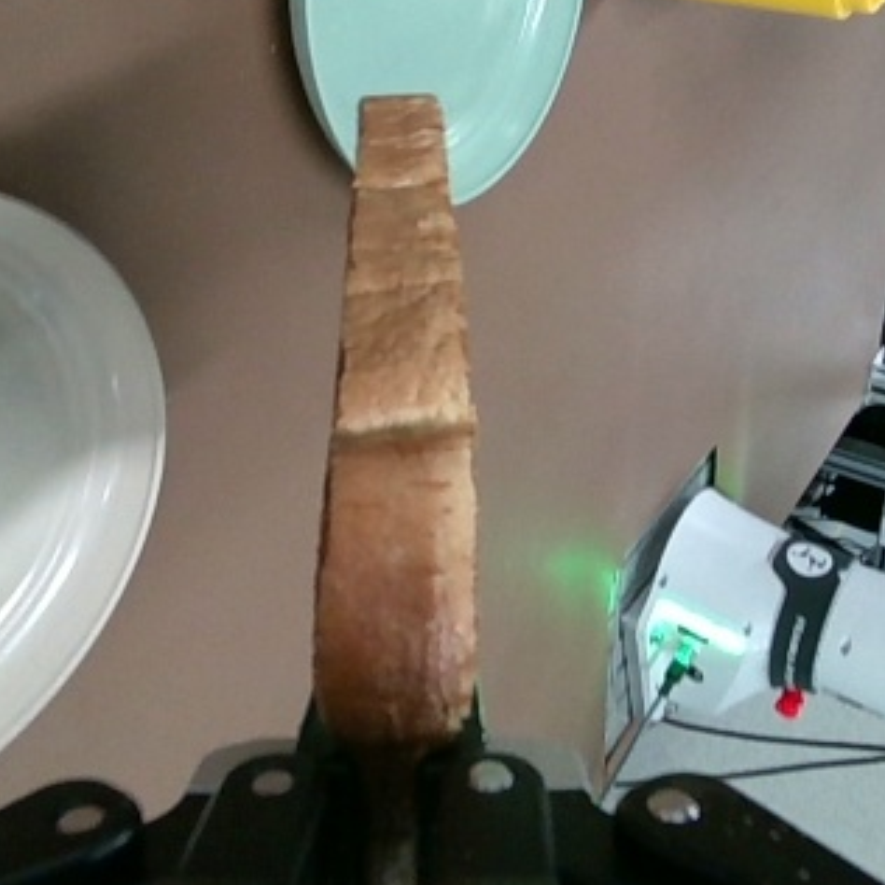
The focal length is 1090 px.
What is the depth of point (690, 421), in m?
0.922
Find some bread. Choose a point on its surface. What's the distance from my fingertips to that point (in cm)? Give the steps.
Where the fingertips would meet: pixel (400, 693), depth ≈ 16.4 cm
Bread: pixel (399, 502), depth ≈ 12.1 cm
Ahead = object depth − fingertip depth = 12.1 − 16.4 = -4.3 cm
Right of the fingertips ≈ 0.3 cm
Down from the fingertips ≈ -3.8 cm
Total distance = √(ahead² + right² + down²) = √((-4.3)² + 0.3² + (-3.8)²) = 5.7 cm
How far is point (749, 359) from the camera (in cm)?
101.6
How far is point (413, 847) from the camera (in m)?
0.121
